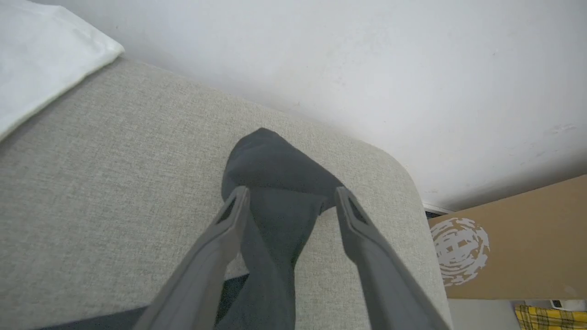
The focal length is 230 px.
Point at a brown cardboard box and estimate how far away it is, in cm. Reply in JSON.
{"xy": [504, 239], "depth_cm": 56.0}
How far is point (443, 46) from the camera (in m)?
0.284
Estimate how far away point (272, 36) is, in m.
0.284
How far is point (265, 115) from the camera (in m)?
0.257
